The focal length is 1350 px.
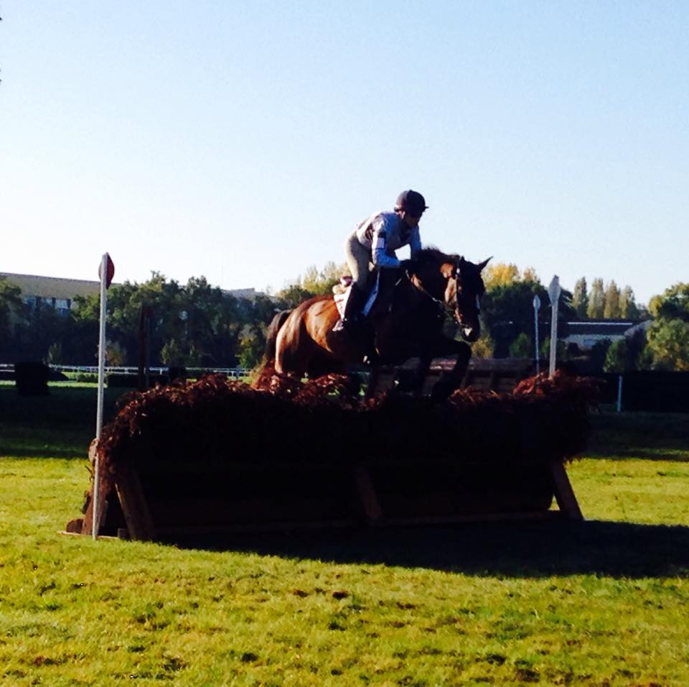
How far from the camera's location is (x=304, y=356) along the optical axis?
13141mm

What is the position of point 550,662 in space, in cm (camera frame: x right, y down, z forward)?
(102, 157, 663)

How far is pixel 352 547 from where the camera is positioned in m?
10.5

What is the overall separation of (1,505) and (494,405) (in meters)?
5.09

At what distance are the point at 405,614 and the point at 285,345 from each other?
19.1ft

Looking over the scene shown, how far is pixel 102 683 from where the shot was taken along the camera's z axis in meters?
6.06

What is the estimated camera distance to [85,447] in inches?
955

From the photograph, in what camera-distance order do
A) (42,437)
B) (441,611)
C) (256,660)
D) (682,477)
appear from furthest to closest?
(42,437) → (682,477) → (441,611) → (256,660)

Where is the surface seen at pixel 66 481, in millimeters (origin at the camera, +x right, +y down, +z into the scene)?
(-3454, 1716, 16734)

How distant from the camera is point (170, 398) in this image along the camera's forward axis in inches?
412

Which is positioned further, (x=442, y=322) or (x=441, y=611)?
(x=442, y=322)

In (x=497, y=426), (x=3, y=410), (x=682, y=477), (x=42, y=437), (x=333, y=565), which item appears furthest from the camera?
(x=3, y=410)

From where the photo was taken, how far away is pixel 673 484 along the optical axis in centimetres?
1772

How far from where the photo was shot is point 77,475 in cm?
1784

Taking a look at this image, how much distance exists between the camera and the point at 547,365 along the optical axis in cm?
4019

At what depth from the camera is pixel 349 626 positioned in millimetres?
7398

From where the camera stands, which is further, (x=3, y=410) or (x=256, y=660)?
(x=3, y=410)

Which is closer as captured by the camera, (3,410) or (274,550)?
(274,550)

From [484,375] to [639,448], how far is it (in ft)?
25.5

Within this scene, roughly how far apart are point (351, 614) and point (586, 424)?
5258 mm

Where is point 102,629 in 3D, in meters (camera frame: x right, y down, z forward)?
(-1.29, 1.52, 7.16)

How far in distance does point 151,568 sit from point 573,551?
3377 millimetres

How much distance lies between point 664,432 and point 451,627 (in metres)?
24.4
